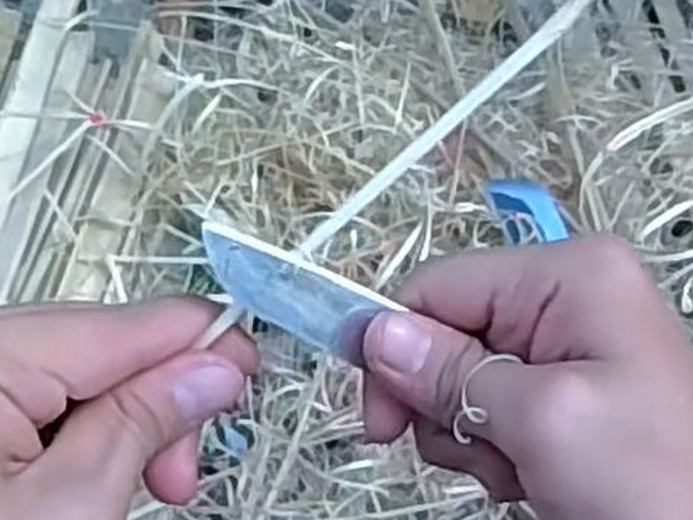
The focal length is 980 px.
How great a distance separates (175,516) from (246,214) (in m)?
0.247

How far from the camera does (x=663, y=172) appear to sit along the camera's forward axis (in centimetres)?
83.9

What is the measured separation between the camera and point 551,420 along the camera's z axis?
21.2 cm

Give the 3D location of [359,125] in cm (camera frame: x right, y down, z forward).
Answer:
(1.1, -10.7, 81.3)

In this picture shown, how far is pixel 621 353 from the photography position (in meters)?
0.220

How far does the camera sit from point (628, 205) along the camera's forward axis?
2.676ft

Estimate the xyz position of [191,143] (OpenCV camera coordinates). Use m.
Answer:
(-0.128, -0.094, 0.823)

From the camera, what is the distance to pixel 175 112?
0.828 metres

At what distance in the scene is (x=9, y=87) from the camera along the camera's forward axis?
879mm

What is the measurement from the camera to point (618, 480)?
0.691 ft

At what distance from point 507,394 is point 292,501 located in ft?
1.653

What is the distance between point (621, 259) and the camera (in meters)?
0.232

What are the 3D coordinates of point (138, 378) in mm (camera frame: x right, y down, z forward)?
(-48, 28, 224)

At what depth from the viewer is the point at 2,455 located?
194 millimetres
